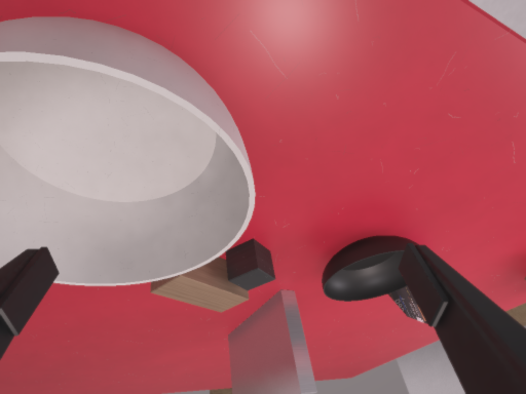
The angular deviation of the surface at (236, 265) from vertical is 0°.
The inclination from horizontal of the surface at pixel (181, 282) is 1°.
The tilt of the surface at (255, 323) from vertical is 0°.
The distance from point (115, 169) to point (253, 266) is 160 mm.
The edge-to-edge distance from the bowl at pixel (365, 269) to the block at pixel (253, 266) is 61 mm.
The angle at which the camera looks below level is 39°.
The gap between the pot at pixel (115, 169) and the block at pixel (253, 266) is 95 mm.
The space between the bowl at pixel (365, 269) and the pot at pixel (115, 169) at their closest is 168 mm.
